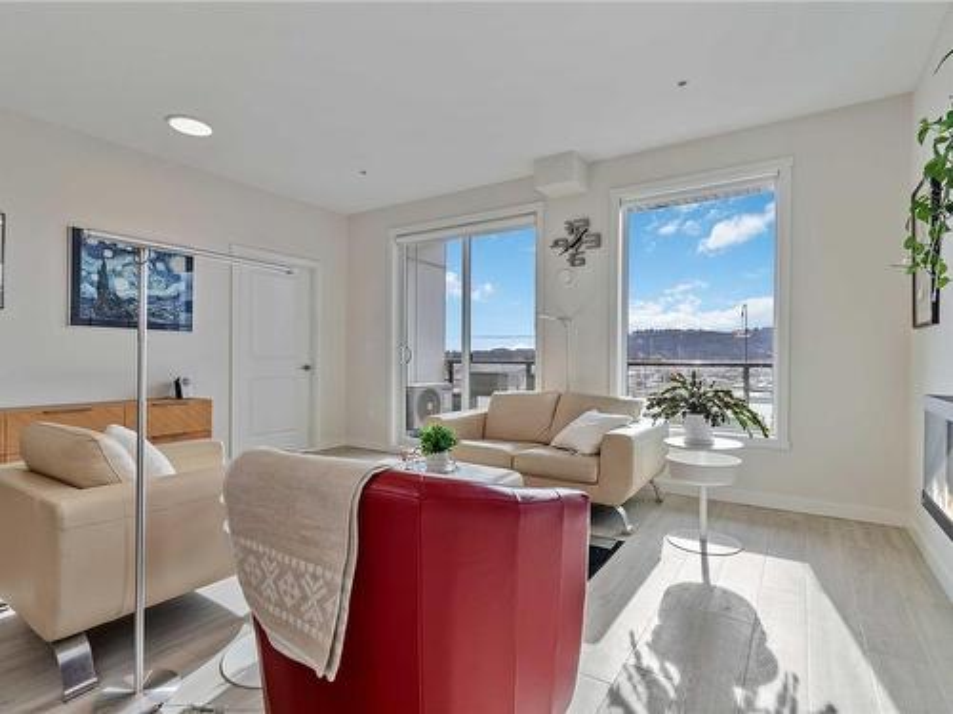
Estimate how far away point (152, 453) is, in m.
1.910
